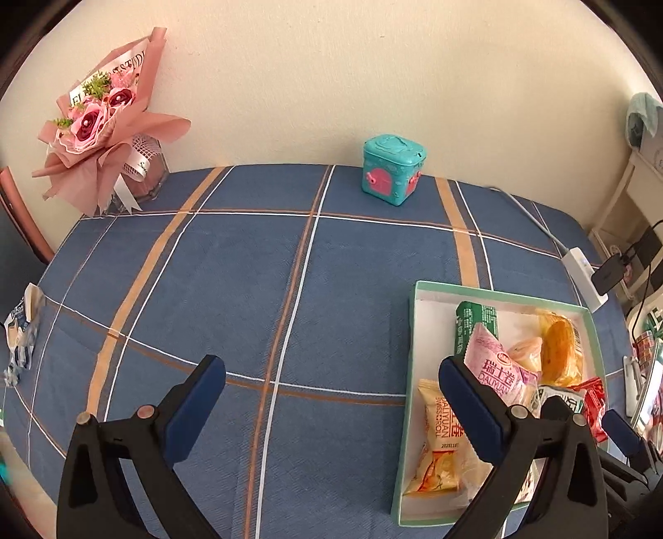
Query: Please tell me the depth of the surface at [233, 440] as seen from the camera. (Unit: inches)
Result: 7.2 in
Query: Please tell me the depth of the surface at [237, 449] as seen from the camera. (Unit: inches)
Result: 7.1 in
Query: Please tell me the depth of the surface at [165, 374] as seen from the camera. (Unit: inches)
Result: 8.4 in
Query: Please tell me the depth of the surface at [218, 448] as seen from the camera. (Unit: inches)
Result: 7.0 in
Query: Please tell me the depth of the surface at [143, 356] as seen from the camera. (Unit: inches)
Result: 8.8 in
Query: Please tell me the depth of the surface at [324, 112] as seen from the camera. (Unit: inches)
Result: 14.0 in
